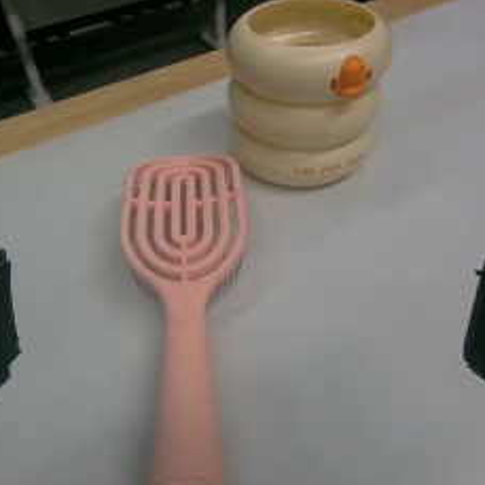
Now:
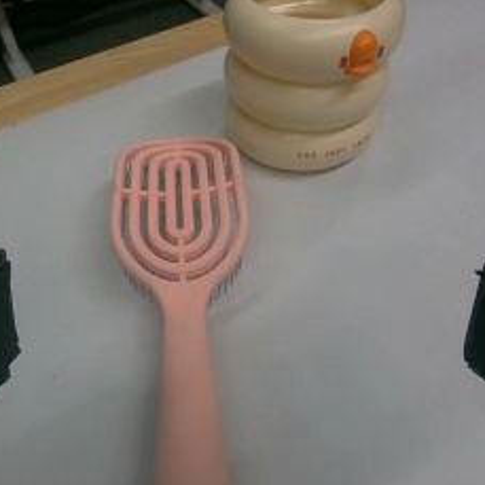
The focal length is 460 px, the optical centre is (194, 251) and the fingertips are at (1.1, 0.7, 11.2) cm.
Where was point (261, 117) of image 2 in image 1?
[262, 136]
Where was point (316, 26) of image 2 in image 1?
[310, 52]
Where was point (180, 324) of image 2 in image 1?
[180, 321]
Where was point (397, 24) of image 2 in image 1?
[385, 50]
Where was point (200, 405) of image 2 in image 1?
[195, 398]
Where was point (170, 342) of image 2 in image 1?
[170, 337]
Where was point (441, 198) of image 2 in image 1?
[435, 210]
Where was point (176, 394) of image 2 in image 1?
[174, 382]
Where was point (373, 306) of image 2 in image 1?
[367, 308]
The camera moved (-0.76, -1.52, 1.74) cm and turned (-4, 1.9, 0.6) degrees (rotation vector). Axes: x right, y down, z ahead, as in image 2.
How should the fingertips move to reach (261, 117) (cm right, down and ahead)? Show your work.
Same point in image 1: (262, 136)
Lens distortion: small
With the camera's turn undone = (262, 136) rotated by (4, -1.9, -0.6) degrees = (246, 101)
Shift in y = 101 - 117 = -16 px
Pixels from centre = 101 - 251 = -150 px
Depth = (focal length · move down - pixels from centre · move ahead) / shift = (460 · (-1.52) - (-150) · 1.74) / (-16) = (-699.2 - (-261)) / (-16) = -438.2 / (-16) = 27.4 cm
Right of the camera = (x - centre x) · depth / focal length = (261 - 194) · 27.4 / 460 = 4.0 cm
Down from the camera = (y - centre y) · depth / focal length = (117 - 251) · 27.4 / 460 = -8.0 cm
Offset = (right, down, depth) - fingertips = (4.0, -8.0, 27.4) - (1.1, 0.7, 11.2) = (2.9, -8.7, 16.2) cm
Would closing now pinch that exact spot? no
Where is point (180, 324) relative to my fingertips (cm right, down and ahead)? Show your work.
Same point in image 1: (180, 321)
Lens distortion: small
With the camera's turn undone = (180, 321) rotated by (4, -1.9, -0.6) degrees = (165, 289)
Shift in y = 289 - 324 = -35 px
Pixels from centre = 289 - 251 = 38 px
Depth = (focal length · move down - pixels from centre · move ahead) / shift = (460 · (-1.52) - 38 · 1.74) / (-35) = (-699.2 - 66.12) / (-35) = -765.32 / (-35) = 21.9 cm
Right of the camera = (x - centre x) · depth / focal length = (180 - 194) · 21.9 / 460 = -0.7 cm
Down from the camera = (y - centre y) · depth / focal length = (324 - 251) · 21.9 / 460 = 3.5 cm
Offset = (right, down, depth) - fingertips = (-0.7, 3.5, 21.9) - (1.1, 0.7, 11.2) = (-1.8, 2.8, 10.7) cm
Would closing now pinch that exact spot? no
